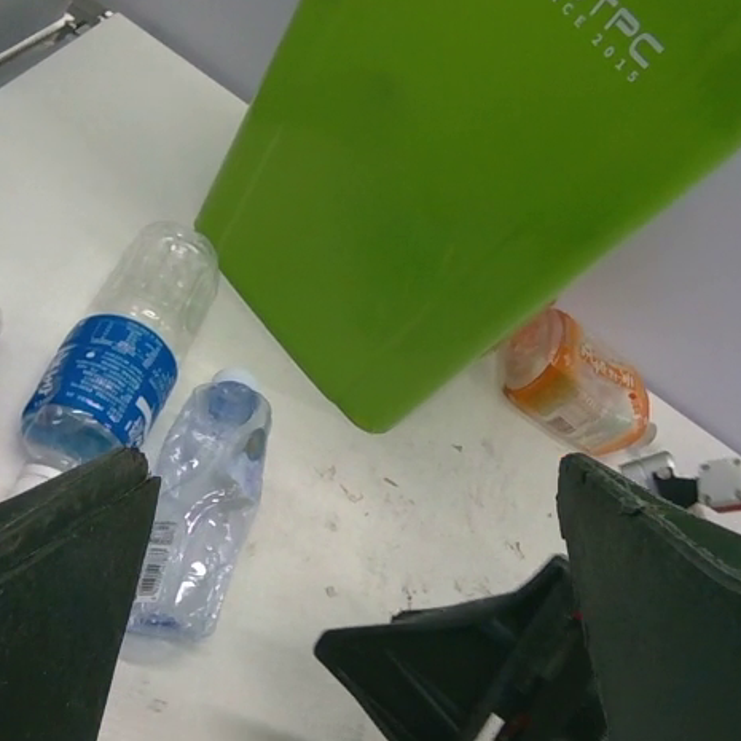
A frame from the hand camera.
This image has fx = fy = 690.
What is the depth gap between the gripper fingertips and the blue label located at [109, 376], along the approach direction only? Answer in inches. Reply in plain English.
Along the tool axis, the blue label located at [109, 376] sits beyond the tool tip by 5.8 in.

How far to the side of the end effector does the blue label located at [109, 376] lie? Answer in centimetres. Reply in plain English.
The lateral shift required before the jaws line up with the blue label located at [109, 376] is 13.5 cm to the left.

